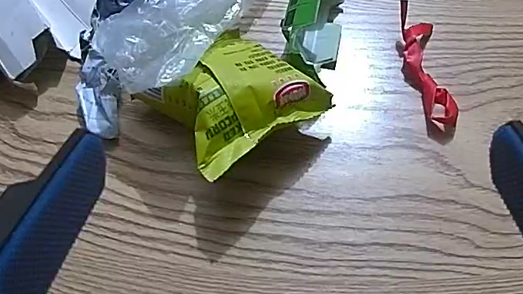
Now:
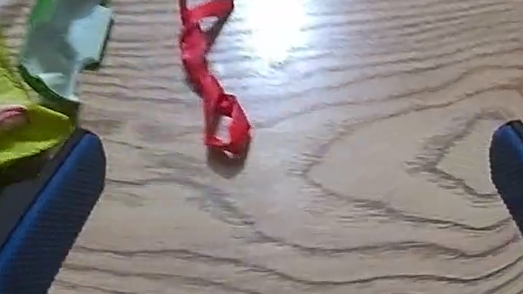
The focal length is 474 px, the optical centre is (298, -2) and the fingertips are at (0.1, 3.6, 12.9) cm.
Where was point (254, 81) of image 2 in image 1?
[453, 81]
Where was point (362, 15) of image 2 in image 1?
[517, 41]
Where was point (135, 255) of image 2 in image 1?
[378, 200]
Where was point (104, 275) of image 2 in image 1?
[352, 217]
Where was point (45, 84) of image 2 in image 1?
[311, 70]
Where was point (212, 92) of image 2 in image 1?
[430, 86]
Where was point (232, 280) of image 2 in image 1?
[451, 215]
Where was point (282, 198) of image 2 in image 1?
[480, 159]
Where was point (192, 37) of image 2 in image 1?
[412, 48]
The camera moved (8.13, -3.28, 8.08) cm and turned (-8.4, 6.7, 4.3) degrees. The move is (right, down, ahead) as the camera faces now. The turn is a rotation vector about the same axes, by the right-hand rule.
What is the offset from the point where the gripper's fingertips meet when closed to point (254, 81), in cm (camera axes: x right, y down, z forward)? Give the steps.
In image 1: (453, 81)
Lens distortion: too large to triangulate
Depth ≈ 20.2 cm
Right of the camera = (x - centre x) · depth / focal length = (254 - 298) · 20.2 / 474 = -1.9 cm
Down from the camera = (y - centre y) · depth / focal length = (81 - (-2)) · 20.2 / 474 = 3.5 cm
Offset = (right, down, depth) - fingertips = (-1.9, 3.5, 20.2) - (0.1, 3.6, 12.9) = (-2.0, -0.1, 7.3) cm
Between the fingers? no
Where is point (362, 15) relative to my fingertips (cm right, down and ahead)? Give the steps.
In image 1: (517, 41)
Lens distortion: too large to triangulate
Depth ≈ 22.4 cm
Right of the camera = (x - centre x) · depth / focal length = (362 - 298) · 22.4 / 474 = 3.0 cm
Down from the camera = (y - centre y) · depth / focal length = (15 - (-2)) · 22.4 / 474 = 0.8 cm
Offset = (right, down, depth) - fingertips = (3.0, 0.8, 22.4) - (0.1, 3.6, 12.9) = (2.9, -2.8, 9.5) cm
Between the fingers? no
